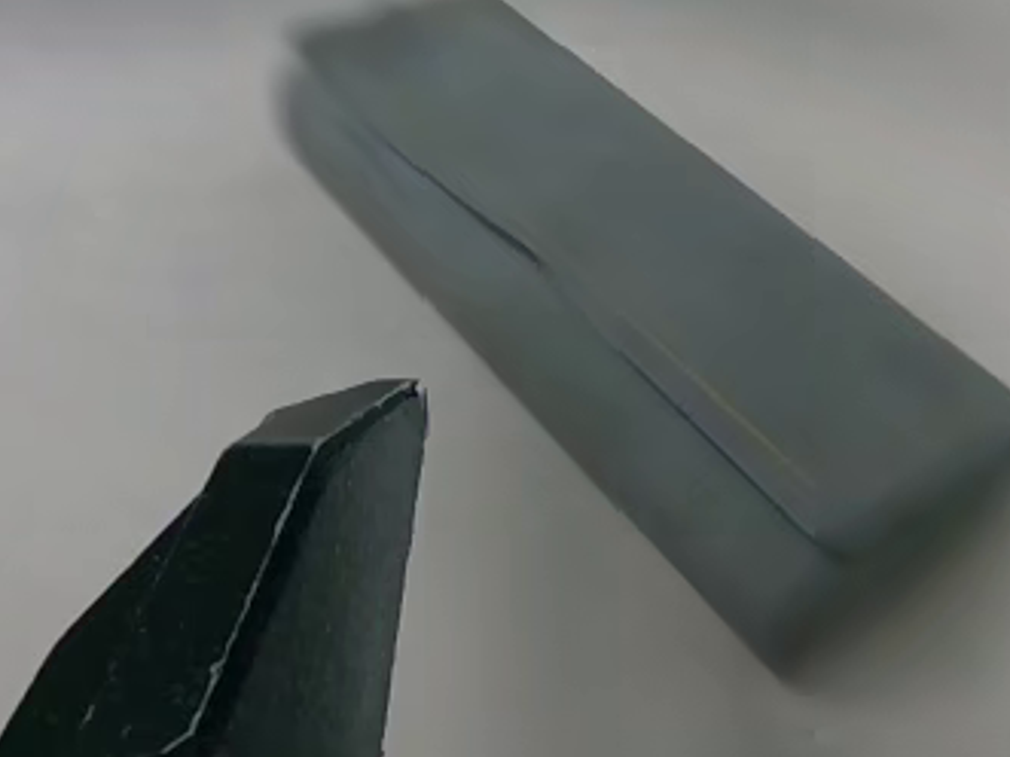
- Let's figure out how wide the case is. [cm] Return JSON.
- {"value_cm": 5.2}
